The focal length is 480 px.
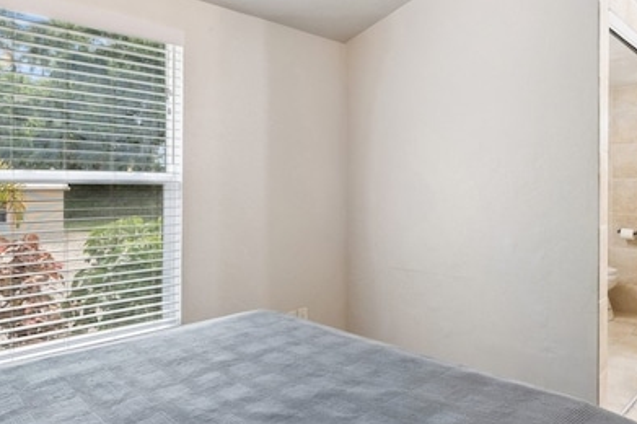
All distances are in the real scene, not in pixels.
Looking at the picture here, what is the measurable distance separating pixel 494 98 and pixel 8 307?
8.51 feet

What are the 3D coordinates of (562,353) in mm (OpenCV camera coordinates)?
(1208, 693, 2437)

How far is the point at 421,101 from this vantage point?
118 inches

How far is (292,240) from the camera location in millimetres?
3182

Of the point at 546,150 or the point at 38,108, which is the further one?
the point at 546,150

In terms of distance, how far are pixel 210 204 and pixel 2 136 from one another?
3.52ft

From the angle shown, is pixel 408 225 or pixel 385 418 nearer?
pixel 385 418

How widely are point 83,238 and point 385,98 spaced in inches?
80.0

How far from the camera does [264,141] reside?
2979 millimetres

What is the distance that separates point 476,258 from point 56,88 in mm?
2336

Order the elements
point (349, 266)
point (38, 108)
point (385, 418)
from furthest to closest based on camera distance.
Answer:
point (349, 266) → point (38, 108) → point (385, 418)

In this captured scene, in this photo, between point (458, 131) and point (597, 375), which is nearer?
point (597, 375)

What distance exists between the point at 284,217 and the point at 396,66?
4.06 ft

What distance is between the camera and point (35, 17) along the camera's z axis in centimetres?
205

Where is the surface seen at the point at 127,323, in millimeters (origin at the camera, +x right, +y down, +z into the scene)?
(-981, 567, 2469)

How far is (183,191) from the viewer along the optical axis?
260 cm

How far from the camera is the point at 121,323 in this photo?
8.01ft

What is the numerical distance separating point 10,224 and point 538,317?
2554mm

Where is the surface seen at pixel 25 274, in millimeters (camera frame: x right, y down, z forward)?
(-1295, 273, 2102)

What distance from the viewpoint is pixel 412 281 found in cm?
311

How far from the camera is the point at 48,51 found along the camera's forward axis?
209 cm

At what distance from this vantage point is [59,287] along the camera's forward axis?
2211mm

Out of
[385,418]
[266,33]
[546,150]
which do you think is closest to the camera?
[385,418]
